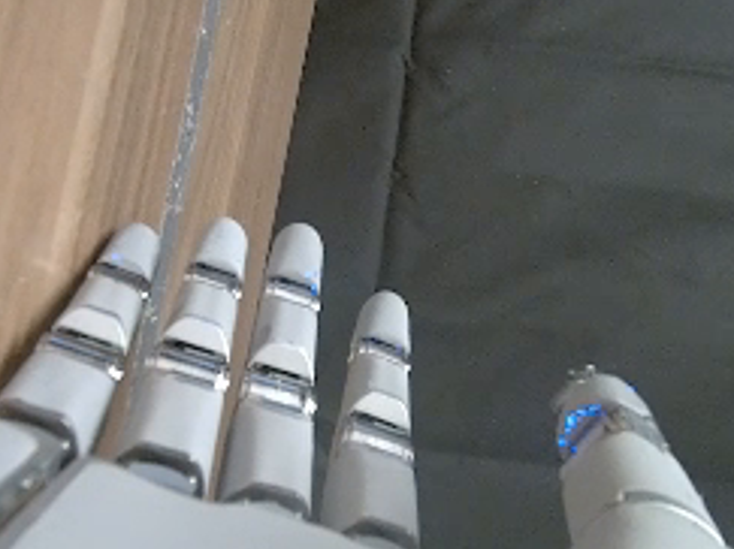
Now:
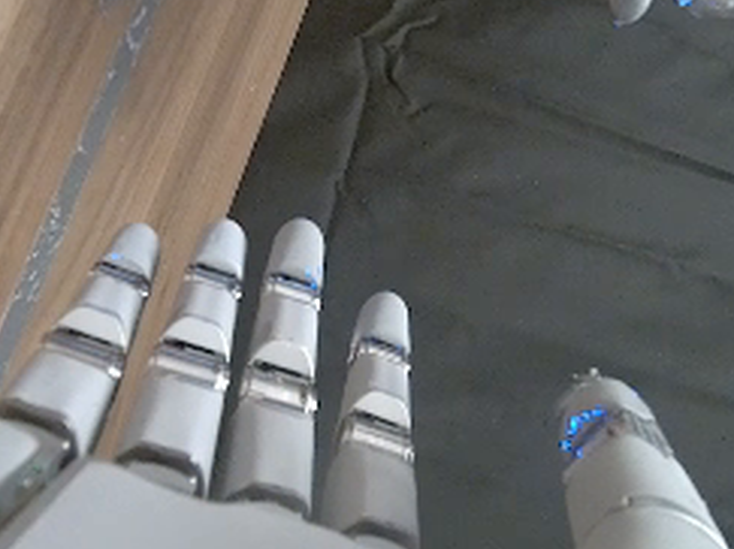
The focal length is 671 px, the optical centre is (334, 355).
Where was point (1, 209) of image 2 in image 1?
[153, 105]
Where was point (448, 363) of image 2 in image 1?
[540, 231]
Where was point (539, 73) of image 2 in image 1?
out of view
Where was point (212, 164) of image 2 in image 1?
[284, 52]
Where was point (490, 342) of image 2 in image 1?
[588, 199]
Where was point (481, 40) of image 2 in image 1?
out of view
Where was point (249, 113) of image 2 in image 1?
out of view
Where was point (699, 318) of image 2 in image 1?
out of view
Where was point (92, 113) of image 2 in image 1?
out of view
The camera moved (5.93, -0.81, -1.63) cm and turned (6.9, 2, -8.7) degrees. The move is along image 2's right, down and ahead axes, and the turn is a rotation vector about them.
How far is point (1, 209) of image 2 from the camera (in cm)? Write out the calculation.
Match in image 1: (153, 105)
Lens distortion: small, but non-square pixels can throw off triangulation
Depth ≈ 22.6 cm
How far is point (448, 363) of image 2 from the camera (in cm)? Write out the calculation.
Match in image 1: (540, 231)
Lens distortion: small, but non-square pixels can throw off triangulation
Depth ≈ 53.6 cm
